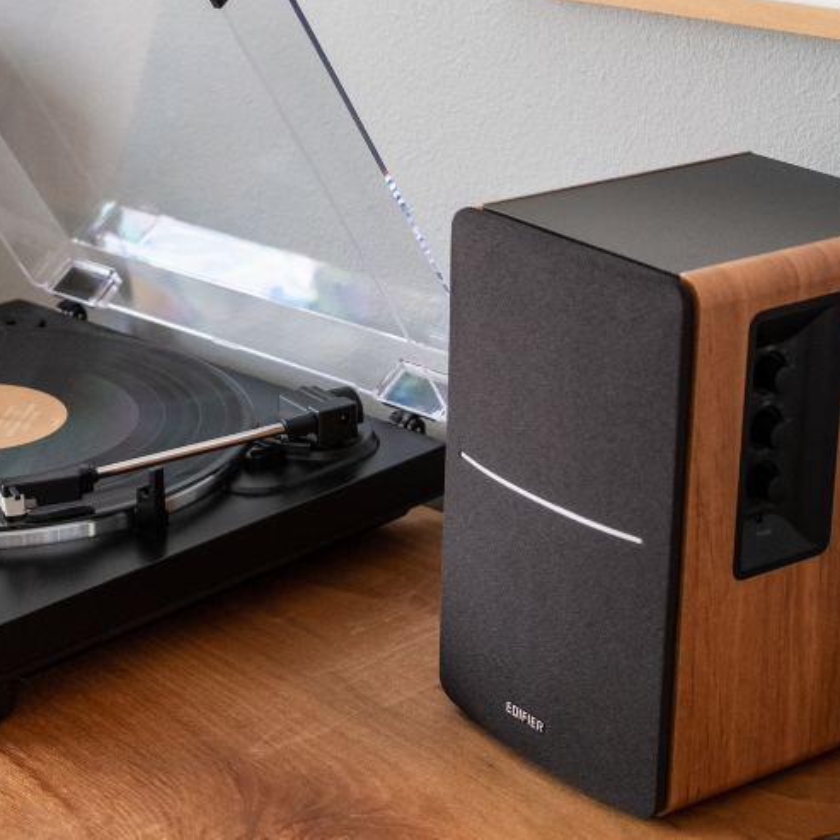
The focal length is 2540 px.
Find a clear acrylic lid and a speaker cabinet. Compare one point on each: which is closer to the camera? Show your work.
Clear acrylic lid: at (137, 113), depth ≈ 135.8 cm
Speaker cabinet: at (699, 469), depth ≈ 100.7 cm
Depths: 100.7 < 135.8
Closer: speaker cabinet
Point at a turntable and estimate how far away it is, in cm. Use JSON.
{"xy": [40, 402], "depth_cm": 133.5}
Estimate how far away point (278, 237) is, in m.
1.326
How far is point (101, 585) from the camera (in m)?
1.143
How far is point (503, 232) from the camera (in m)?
1.047
